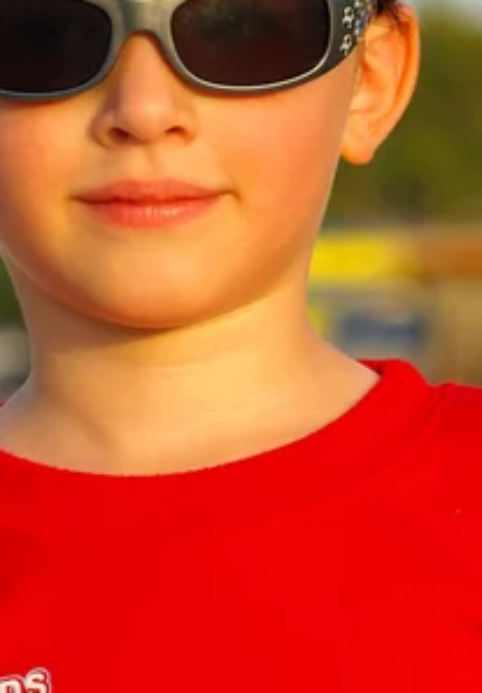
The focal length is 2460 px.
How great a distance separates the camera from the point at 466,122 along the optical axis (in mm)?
79088

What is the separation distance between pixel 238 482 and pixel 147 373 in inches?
5.8

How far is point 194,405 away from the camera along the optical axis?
219cm

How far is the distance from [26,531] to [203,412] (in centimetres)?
19

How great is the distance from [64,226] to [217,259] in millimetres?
136

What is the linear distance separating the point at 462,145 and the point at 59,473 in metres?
76.8

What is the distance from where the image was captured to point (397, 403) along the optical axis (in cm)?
218

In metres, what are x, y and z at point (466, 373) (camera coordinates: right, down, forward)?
(3.57, 0.42, 39.06)

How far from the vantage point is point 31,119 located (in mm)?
2114

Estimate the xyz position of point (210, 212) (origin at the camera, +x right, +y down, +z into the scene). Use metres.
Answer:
(-0.03, -0.11, 2.11)

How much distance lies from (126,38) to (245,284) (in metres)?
0.25

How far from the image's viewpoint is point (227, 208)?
2.12 meters

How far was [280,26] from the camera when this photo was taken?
82.5 inches

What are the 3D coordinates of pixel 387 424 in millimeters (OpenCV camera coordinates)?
(128, 68, 2161)

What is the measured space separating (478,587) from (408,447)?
0.50 ft

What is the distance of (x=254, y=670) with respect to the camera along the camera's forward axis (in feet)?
6.62

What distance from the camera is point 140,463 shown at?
2.16 meters

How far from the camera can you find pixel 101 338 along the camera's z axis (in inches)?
86.5
